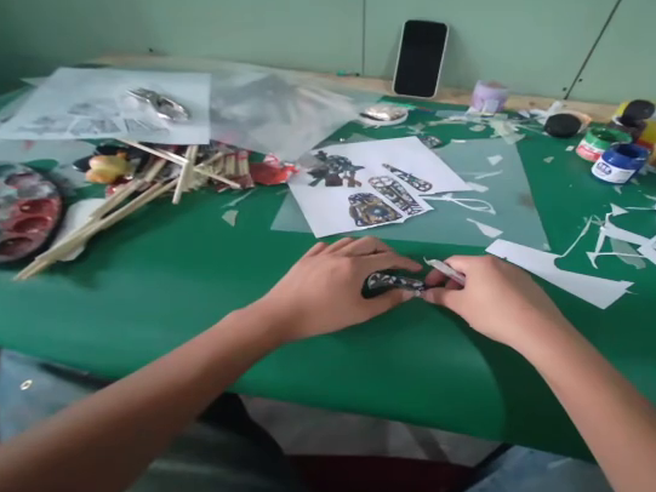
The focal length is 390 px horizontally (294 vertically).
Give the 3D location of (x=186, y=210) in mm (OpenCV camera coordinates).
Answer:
(-150, -53, 463)

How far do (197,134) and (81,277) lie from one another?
0.27 metres

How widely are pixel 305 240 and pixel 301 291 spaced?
0.12 m

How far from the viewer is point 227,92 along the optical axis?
63.1 cm

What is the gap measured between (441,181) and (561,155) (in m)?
0.22

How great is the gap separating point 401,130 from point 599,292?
406 millimetres

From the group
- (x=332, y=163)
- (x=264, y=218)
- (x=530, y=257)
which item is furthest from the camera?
(x=332, y=163)

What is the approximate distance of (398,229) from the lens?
16.34 inches

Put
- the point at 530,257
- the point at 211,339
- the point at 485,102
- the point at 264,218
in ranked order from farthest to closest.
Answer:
the point at 485,102
the point at 264,218
the point at 530,257
the point at 211,339

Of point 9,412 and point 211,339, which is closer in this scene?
point 211,339

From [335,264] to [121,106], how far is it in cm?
48.0

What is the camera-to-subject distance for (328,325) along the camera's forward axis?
30.7cm

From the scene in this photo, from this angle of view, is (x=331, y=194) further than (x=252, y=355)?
Yes

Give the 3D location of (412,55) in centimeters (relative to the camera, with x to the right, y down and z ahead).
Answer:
(14.4, -43.2, 63.5)

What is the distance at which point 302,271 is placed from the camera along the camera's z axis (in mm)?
330

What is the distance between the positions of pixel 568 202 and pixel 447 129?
0.811ft

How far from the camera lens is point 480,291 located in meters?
0.28

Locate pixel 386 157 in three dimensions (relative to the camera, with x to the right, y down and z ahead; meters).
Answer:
(0.080, -0.161, 0.520)

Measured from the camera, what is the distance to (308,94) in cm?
65.2

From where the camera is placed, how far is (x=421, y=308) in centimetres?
34.4

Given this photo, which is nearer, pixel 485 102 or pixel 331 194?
pixel 331 194

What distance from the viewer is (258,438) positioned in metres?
0.46

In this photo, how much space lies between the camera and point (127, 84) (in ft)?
2.09
